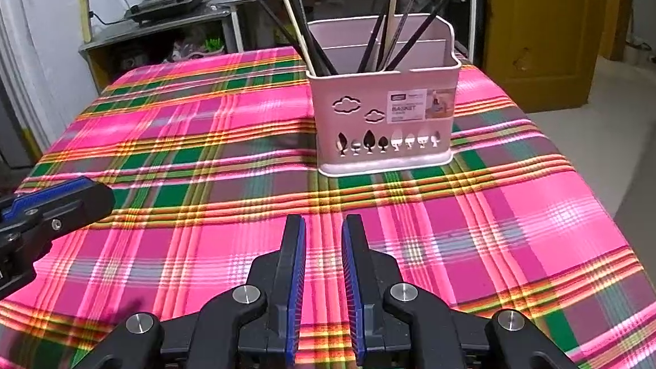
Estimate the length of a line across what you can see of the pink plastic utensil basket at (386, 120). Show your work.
Real span ≈ 13.9 cm
Opposite edges: (312, 100), (457, 87)
Apparent span = √((457 - 312)² + (100 - 87)²) = 146 px
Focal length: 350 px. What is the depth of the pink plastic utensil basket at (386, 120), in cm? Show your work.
Distance = focal length · real span / apparent span = 350 · 13.9 / 146 = 33.3 cm
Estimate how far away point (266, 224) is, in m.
0.313
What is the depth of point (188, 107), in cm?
53.5
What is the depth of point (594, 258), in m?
0.223
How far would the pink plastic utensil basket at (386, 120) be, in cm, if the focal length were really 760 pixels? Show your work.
Distance = focal length · real span / apparent span = 760 · 13.9 / 146 = 72.4 cm
